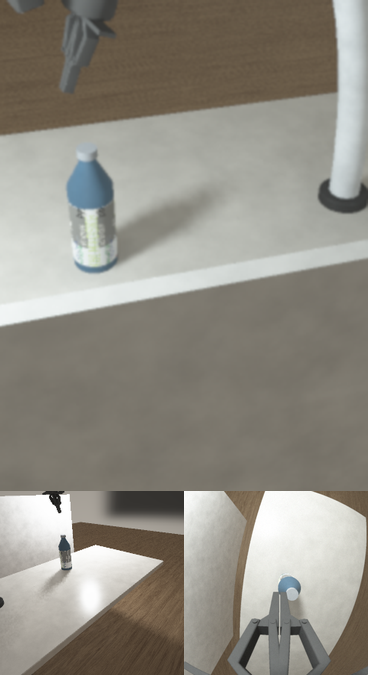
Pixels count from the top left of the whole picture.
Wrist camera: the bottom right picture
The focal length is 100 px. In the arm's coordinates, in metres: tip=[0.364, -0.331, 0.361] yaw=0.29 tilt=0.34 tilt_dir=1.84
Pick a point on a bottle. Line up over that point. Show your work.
Bottle: at (289, 584)
Spot straight below the gripper: (279, 574)
Error right in the image ≈ 0.027 m
Error up in the image ≈ -0.012 m
Image right, in the arm's axes = (cos(yaw), sin(yaw)) = (cos(0.29), sin(0.29)) = (0.958, 0.286)
Image up, in the arm's axes = (-sin(yaw), cos(yaw)) = (-0.286, 0.958)
Move = error right × image right + error up × image up = 0.027 × (0.958, 0.286) + (-0.012) × (-0.286, 0.958) = (0.029, -0.004) m
Target = tip + move = (0.364, -0.331) + (0.029, -0.004) = (0.393, -0.335) m
Length of the move = √(0.029² + (-0.004)²) = 0.029 m
Lined up already (within 0.02 m)? 0.029 ≥ 0.02, so no
